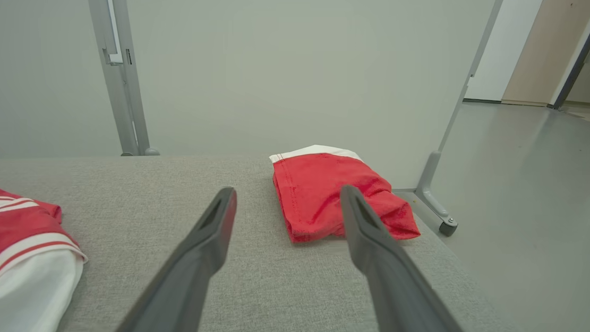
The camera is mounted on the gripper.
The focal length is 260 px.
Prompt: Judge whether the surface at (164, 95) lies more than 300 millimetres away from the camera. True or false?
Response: True

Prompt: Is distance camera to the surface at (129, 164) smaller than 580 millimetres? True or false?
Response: True

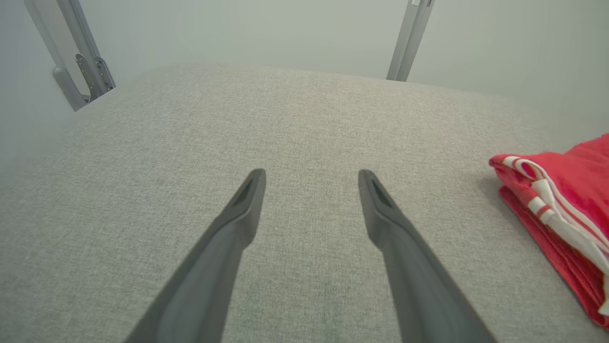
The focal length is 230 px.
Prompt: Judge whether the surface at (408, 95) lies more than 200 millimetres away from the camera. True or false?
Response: True

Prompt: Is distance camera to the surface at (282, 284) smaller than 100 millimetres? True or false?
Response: False

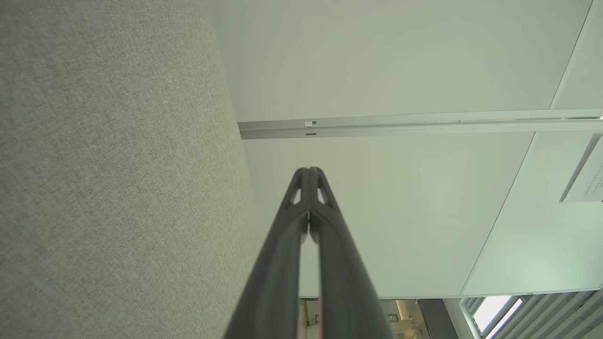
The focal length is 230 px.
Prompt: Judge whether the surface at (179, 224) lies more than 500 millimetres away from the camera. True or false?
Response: False

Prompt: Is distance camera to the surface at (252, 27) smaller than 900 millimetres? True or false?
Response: True

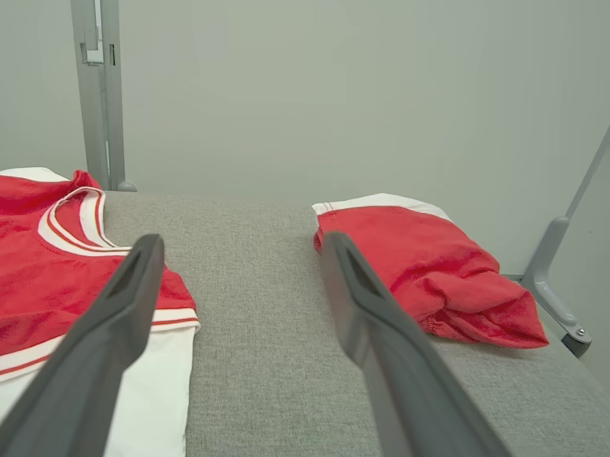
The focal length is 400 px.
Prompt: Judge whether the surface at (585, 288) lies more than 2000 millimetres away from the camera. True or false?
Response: False

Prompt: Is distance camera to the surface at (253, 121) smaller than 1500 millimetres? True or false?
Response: True

